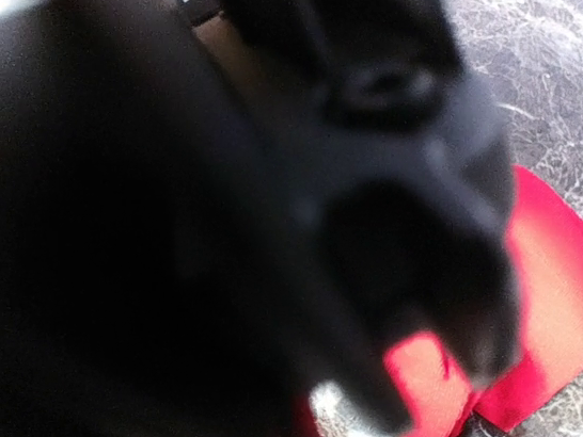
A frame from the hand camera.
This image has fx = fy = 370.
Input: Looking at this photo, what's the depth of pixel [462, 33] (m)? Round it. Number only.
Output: 0.10
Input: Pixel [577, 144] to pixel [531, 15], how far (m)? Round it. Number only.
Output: 0.05
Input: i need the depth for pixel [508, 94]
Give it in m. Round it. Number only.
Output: 0.09
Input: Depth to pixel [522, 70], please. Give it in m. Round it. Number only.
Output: 0.09
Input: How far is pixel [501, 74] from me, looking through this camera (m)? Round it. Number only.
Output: 0.09
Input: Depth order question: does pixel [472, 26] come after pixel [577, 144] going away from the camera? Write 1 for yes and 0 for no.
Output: 1
